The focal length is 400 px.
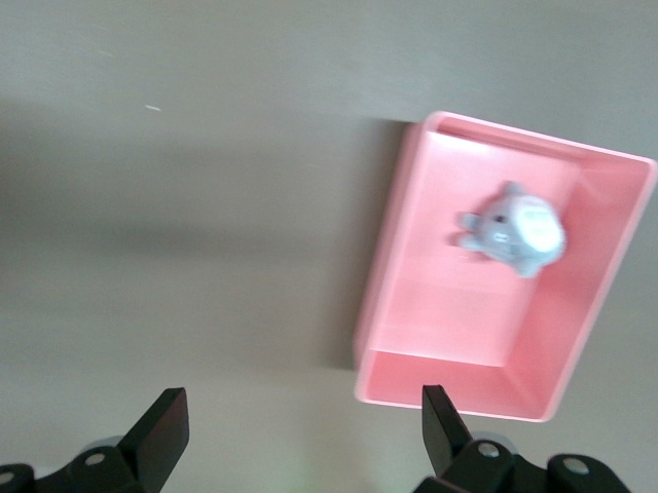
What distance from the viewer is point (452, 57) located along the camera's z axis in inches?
17.11

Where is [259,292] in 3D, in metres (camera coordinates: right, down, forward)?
(-0.091, 0.056, 0.503)

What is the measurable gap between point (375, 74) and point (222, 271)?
0.957 feet

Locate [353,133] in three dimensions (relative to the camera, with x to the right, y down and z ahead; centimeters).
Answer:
(2.5, -13.1, 45.2)

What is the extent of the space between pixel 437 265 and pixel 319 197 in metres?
0.18

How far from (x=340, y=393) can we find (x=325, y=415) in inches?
1.66

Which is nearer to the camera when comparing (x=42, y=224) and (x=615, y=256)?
(x=615, y=256)

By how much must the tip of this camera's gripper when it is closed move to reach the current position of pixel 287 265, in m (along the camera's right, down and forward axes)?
(-0.044, -0.038, 0.331)

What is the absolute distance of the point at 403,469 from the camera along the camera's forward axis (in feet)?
2.00

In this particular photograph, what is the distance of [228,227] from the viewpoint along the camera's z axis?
0.47m

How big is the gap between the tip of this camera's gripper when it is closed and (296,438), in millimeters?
470

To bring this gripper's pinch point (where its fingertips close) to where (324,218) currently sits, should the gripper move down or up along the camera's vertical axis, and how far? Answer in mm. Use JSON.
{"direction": "up", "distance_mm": 96}

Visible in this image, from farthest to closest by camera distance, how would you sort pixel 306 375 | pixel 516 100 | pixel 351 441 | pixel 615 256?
pixel 351 441, pixel 306 375, pixel 516 100, pixel 615 256

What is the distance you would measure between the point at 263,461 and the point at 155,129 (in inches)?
18.97

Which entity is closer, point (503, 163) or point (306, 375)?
point (503, 163)

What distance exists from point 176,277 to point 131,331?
9.8 cm

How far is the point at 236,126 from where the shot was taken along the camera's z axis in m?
0.44

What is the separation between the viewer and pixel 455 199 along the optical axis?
48.7cm

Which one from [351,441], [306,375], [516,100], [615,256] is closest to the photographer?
[615,256]

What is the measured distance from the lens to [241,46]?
417mm

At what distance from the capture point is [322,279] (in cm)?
50.4

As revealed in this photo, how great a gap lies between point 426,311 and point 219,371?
0.29 m

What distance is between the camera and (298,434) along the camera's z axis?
57.6cm

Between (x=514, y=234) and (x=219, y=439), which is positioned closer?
(x=514, y=234)

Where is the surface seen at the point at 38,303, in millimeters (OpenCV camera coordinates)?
(-362, 69, 487)

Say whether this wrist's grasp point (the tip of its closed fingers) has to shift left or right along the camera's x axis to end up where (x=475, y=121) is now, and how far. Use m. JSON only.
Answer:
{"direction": "right", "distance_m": 0.139}

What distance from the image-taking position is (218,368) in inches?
20.99
